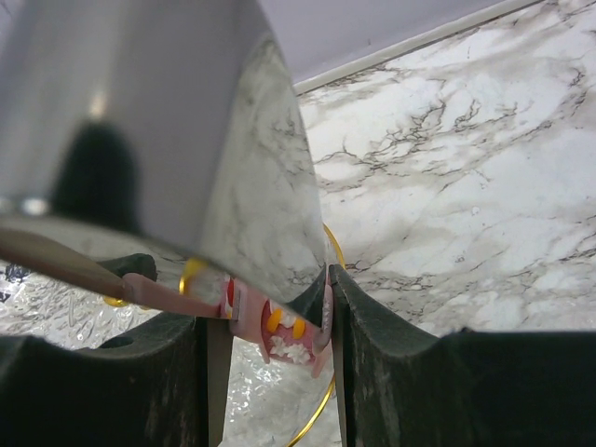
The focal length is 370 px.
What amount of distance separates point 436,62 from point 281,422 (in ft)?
1.108

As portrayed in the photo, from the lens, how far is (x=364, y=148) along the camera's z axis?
1.086ft

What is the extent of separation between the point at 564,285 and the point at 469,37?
0.243m

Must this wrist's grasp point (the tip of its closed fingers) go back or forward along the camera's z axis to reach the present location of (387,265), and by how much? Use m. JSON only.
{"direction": "forward", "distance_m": 0.130}

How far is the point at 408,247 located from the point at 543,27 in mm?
236

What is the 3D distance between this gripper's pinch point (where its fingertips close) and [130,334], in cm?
7.5

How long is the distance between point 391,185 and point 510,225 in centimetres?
9.4

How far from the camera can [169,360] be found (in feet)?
0.211

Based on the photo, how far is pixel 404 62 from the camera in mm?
357

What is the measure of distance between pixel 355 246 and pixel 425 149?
10.3cm

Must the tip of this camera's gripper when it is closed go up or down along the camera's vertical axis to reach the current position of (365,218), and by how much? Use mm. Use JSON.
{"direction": "up", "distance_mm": 26}

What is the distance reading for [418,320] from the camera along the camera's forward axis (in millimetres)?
255

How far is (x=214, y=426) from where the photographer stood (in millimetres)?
91

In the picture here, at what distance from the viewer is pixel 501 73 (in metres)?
0.314

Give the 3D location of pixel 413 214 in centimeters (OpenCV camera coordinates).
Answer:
(8.9, -0.9, 28.9)

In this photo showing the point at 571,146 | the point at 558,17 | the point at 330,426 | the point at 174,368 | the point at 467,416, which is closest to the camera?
the point at 467,416

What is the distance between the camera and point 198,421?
79 millimetres

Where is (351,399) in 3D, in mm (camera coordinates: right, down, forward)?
(11, 38, 79)

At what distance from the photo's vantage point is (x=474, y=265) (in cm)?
25.7

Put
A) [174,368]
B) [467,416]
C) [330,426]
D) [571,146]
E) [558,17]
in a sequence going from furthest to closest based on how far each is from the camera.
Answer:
[558,17], [571,146], [330,426], [174,368], [467,416]

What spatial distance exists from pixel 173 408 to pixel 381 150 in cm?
29.4

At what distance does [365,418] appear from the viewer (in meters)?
0.065

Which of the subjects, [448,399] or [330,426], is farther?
[330,426]

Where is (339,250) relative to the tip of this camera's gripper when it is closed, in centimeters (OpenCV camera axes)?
(3.7, 0.1, 14.8)

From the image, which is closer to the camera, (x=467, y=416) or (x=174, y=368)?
(x=467, y=416)

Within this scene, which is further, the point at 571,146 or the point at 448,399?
the point at 571,146

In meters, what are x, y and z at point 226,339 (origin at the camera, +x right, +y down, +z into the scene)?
(-0.022, 0.034, 0.108)
